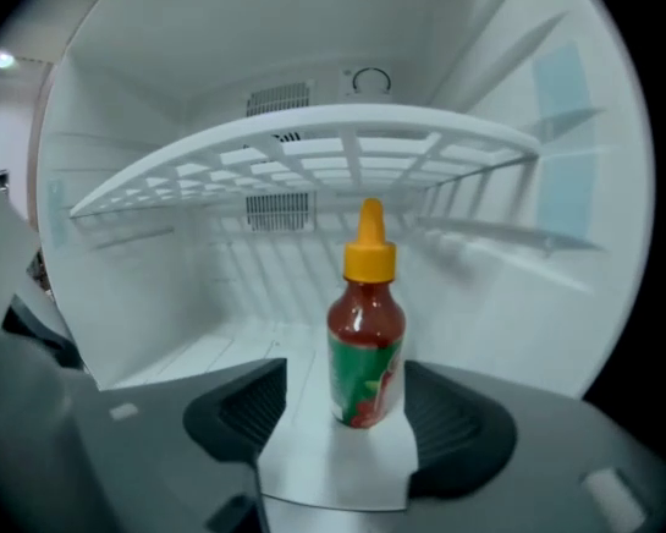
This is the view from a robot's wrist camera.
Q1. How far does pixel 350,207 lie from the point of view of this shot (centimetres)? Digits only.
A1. 21.4

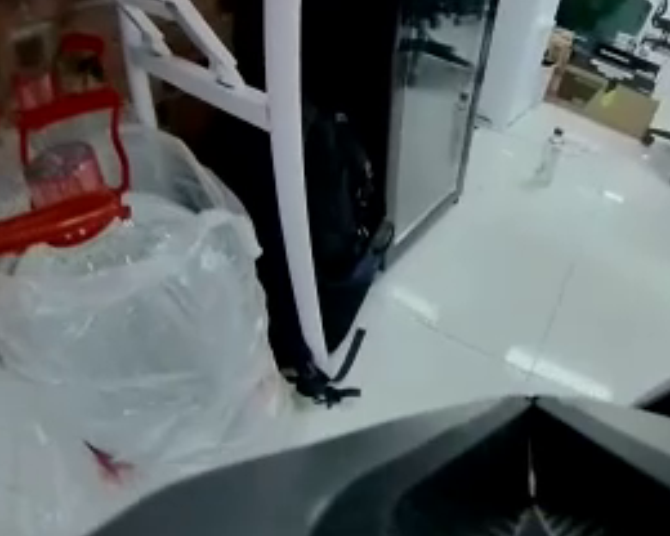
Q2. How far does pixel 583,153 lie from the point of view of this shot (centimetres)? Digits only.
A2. 129.3

